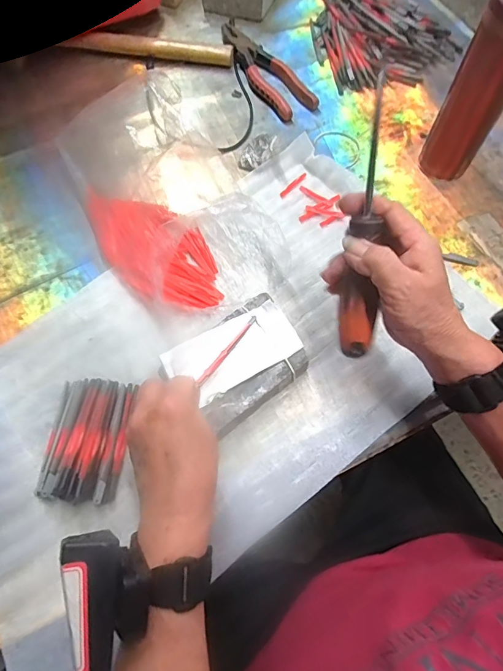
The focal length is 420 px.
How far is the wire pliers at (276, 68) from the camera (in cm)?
57.0
